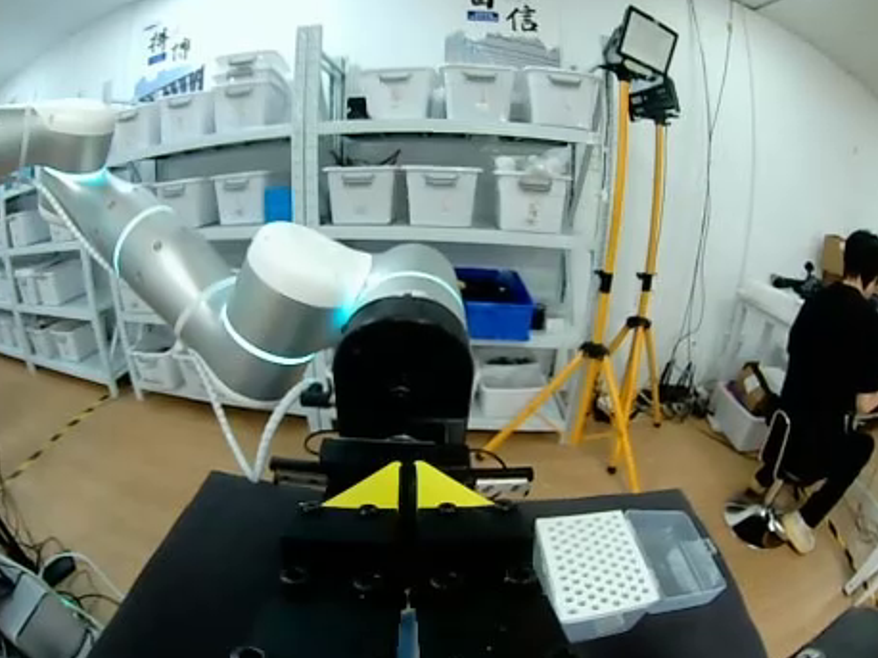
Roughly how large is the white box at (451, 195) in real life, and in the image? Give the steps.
Actual size ≈ 24.5 cm
Edges: (409, 195), (474, 195)
Size in the image = 474 - 409 = 65 px
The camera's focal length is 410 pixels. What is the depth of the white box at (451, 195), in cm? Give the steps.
Depth = focal length * actual size / size in the image = 410 * 24.5 / 65 = 154.5 cm
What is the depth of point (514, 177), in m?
1.374
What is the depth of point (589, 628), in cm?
26.3
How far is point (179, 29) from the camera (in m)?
1.706
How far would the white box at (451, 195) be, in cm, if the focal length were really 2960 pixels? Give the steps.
Depth = focal length * actual size / size in the image = 2960 * 24.5 / 65 = 1115.7 cm
